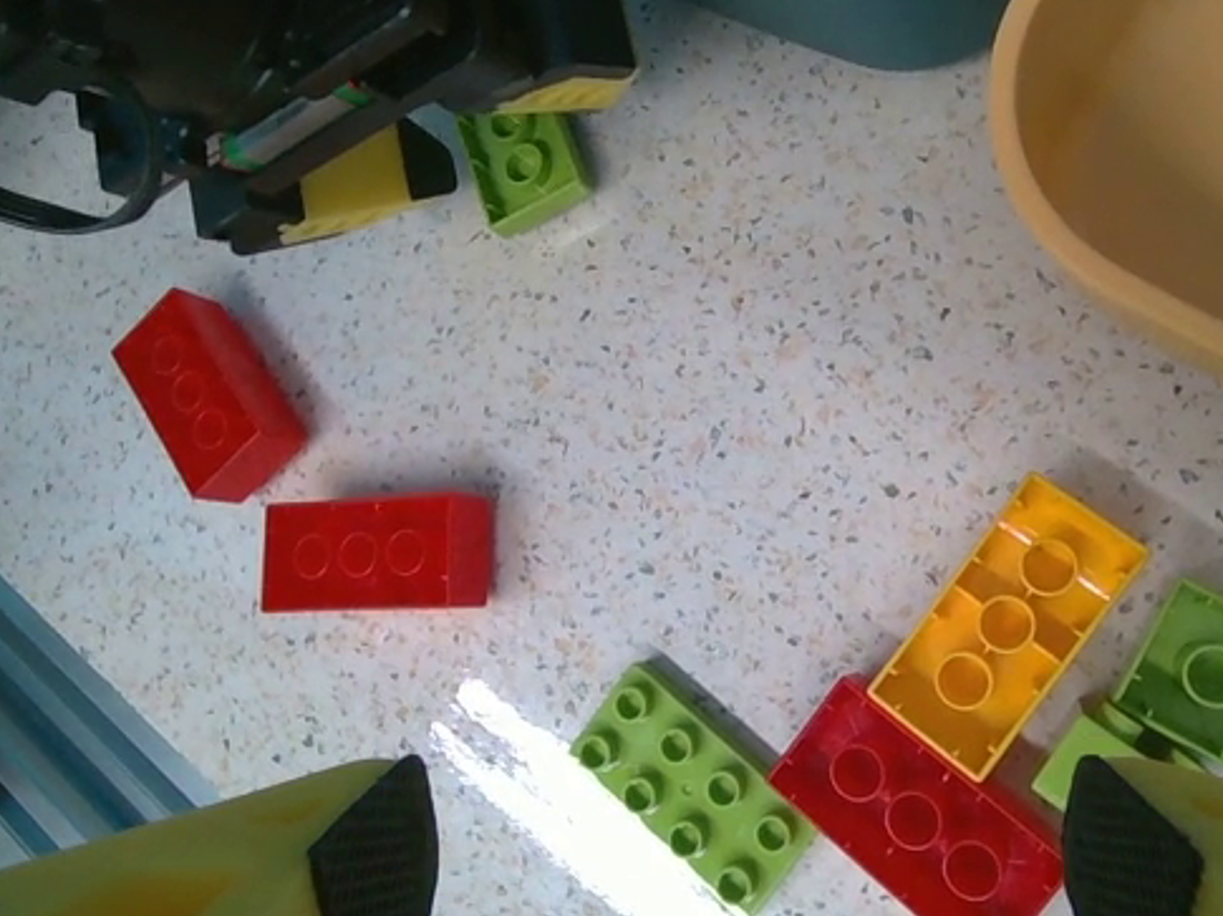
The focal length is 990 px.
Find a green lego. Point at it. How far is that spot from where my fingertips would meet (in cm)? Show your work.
Where the fingertips would meet: pixel (749, 808), depth ≈ 9.3 cm
Green lego: pixel (694, 786), depth ≈ 24.9 cm
Ahead = object depth - fingertip depth = 24.9 - 9.3 = 15.6 cm
Right of the fingertips ≈ -1.2 cm
Down from the fingertips ≈ 5.2 cm
Straight-line distance = sqrt(ahead^2 + right^2 + down^2) = sqrt(15.6^2 + (-1.2)^2 + 5.2^2) = 16.5 cm
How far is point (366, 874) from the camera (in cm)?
7.9
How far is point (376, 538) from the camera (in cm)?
27.5
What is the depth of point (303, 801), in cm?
8.0
